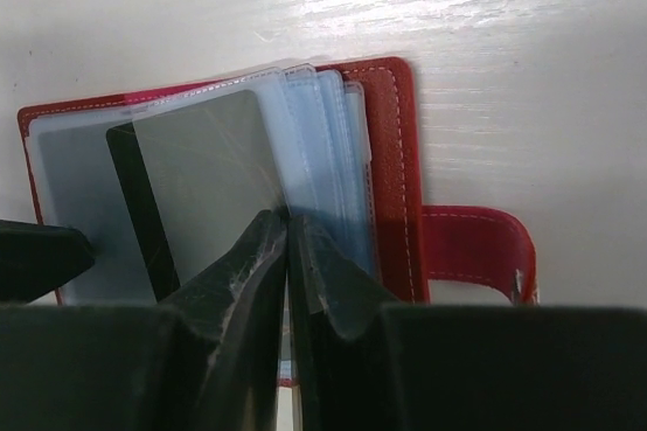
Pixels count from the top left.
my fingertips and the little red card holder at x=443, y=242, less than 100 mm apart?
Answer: yes
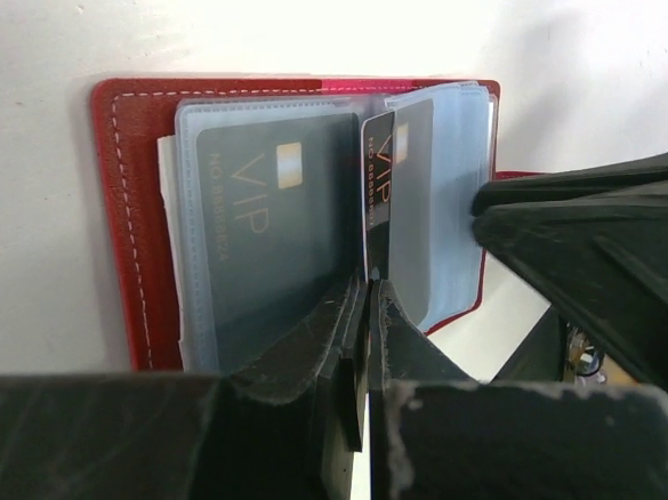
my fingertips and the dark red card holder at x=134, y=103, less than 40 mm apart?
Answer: no
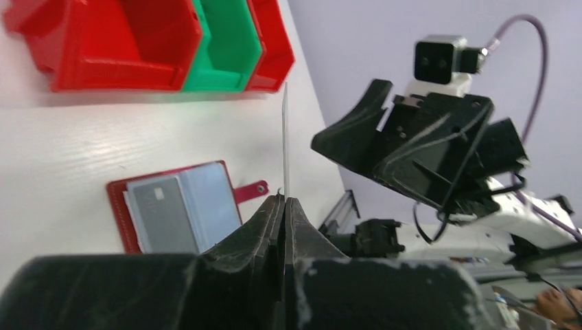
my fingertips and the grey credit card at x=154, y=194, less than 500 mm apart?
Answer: yes
